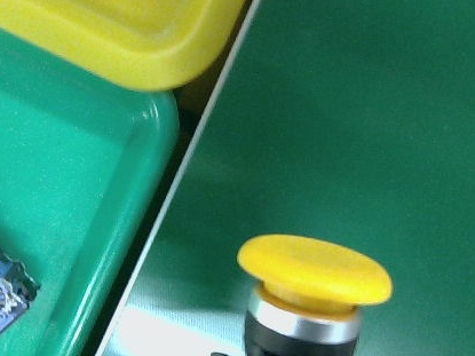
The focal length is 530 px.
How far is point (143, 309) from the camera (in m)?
0.20
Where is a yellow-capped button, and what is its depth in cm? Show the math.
Position in the image: (318, 276)
Opposite edges: (238, 257), (391, 295)
Apparent size = √((391 - 238)² + (295 - 257)²) = 158 px
True size ≈ 4.1 cm
Distance from the camera = focal length × true size / apparent size = 530 × 4.1 / 158 = 13.8 cm
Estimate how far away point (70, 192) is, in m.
0.26
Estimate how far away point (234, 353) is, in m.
0.21
